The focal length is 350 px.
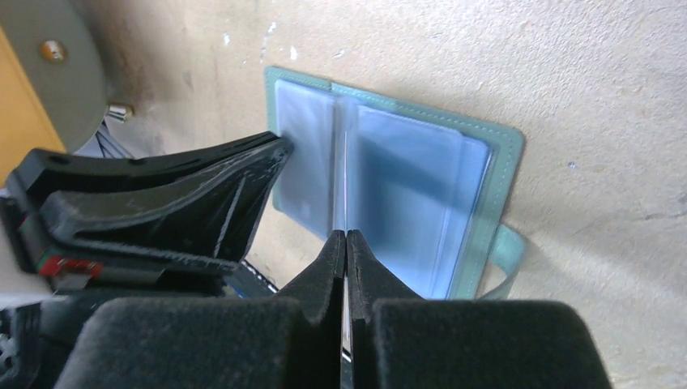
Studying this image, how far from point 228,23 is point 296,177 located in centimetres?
11.2

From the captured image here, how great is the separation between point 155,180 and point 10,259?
2.45 inches

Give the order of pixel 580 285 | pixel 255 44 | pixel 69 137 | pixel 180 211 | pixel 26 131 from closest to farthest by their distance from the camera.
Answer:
pixel 580 285, pixel 180 211, pixel 255 44, pixel 26 131, pixel 69 137

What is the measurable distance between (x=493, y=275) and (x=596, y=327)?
4.4 cm

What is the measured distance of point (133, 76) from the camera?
394mm

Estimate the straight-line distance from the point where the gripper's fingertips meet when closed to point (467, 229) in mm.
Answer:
57

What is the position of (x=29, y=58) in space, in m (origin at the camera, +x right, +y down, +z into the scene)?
(-0.317, -0.140, 0.344)

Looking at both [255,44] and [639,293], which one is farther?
[255,44]

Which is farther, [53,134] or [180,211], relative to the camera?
[53,134]

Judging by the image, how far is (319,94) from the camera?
0.195 metres

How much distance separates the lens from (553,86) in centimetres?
11.9

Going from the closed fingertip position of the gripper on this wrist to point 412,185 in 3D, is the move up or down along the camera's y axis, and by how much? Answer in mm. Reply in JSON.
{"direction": "up", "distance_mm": 22}

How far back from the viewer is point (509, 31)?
12.2 centimetres

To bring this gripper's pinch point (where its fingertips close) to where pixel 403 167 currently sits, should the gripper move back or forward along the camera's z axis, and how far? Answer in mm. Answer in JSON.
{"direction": "forward", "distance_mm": 22}

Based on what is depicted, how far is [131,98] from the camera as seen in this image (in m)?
0.428

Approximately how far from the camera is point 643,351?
13.3cm

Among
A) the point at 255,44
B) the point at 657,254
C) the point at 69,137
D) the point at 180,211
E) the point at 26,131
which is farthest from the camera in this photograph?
the point at 69,137

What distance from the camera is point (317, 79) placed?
19.5 centimetres

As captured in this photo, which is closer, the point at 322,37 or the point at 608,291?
the point at 608,291

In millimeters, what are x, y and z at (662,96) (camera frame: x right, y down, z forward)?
(91, -30, 101)

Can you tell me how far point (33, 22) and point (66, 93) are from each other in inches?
2.68

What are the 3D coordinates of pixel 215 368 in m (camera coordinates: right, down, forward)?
(-0.012, 0.015, 0.030)

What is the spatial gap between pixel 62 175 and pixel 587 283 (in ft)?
0.724

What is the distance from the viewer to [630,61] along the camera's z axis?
103 mm

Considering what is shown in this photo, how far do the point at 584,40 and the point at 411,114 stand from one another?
0.071 meters

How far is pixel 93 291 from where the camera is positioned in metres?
0.138

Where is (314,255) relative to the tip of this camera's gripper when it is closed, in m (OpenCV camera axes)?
(-0.026, 0.028, 0.126)
